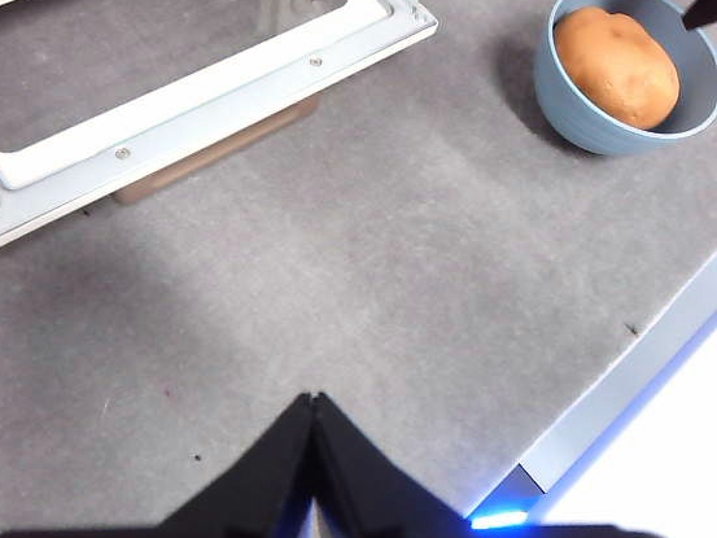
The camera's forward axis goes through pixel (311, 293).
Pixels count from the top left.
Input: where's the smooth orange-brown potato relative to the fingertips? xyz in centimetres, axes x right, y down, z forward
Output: [18.5, -17.6, 24.5]
